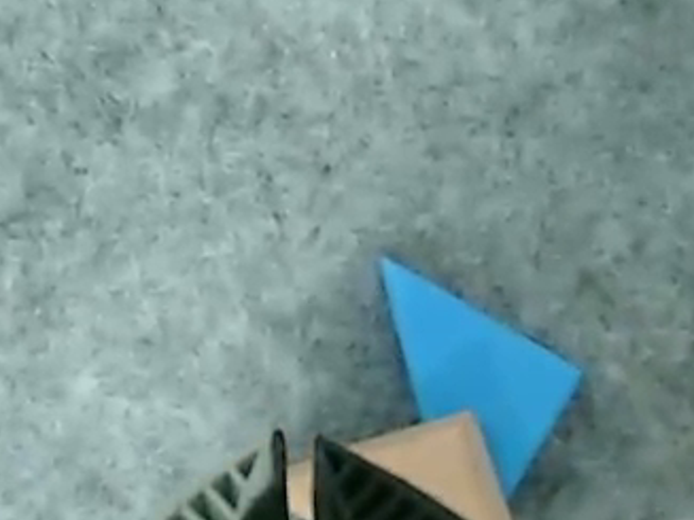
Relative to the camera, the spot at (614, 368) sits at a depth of 14.7 cm.
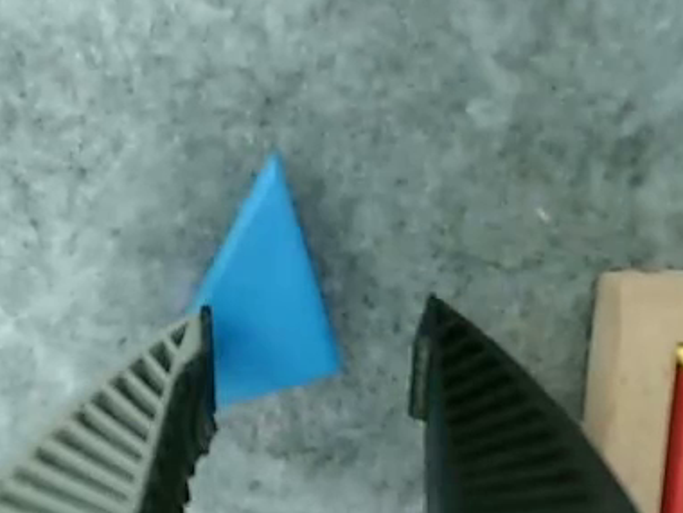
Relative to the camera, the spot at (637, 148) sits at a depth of 13.2 cm.
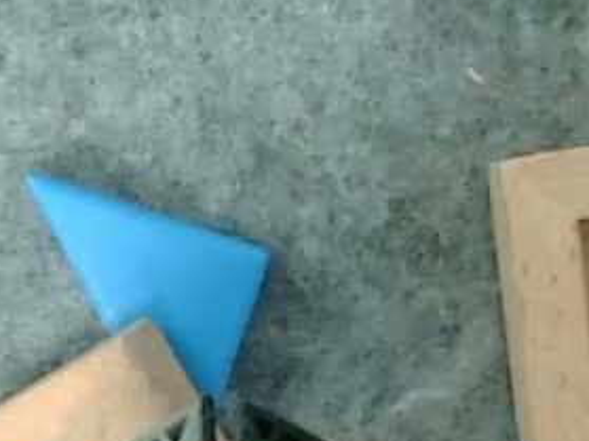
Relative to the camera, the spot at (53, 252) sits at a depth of 13.9 cm.
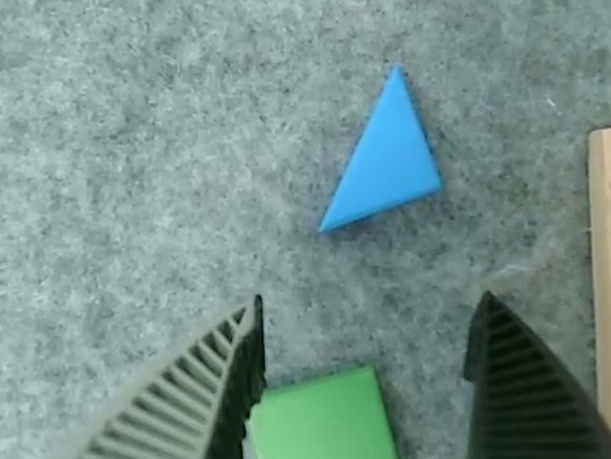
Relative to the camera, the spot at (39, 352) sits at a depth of 16.1 cm.
